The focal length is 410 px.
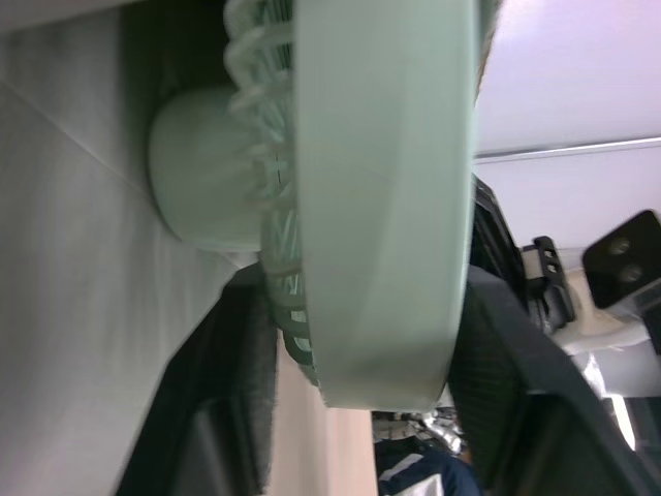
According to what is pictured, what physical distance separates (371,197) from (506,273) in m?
0.158

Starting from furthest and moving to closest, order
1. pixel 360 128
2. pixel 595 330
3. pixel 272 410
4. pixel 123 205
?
pixel 595 330, pixel 123 205, pixel 272 410, pixel 360 128

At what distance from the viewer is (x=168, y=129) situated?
11.4 centimetres

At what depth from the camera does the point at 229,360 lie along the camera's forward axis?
61 millimetres

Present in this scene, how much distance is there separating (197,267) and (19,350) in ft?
0.215

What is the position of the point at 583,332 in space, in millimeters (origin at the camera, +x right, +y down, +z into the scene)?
(122, 42, 195)

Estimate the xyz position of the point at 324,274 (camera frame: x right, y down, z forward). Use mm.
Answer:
(-1, 4, 61)

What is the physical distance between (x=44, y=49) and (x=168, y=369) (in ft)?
0.226

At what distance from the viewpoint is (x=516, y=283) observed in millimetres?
197

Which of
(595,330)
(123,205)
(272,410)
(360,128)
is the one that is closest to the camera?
(360,128)

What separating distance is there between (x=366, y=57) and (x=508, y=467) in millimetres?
65

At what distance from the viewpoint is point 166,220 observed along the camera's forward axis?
11.9 centimetres

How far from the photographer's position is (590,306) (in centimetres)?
19.6

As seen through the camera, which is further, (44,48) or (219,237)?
(219,237)

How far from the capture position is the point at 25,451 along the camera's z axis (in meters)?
0.070

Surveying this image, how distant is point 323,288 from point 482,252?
0.141 meters

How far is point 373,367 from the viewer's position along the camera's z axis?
0.223ft

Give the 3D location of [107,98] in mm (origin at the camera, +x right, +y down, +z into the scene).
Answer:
(-54, -36, 99)

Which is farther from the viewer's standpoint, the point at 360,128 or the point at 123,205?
the point at 123,205

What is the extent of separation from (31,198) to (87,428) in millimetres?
47

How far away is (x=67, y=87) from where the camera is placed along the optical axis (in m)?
0.087

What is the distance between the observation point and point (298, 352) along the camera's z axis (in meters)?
0.075

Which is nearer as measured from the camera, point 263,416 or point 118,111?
point 263,416
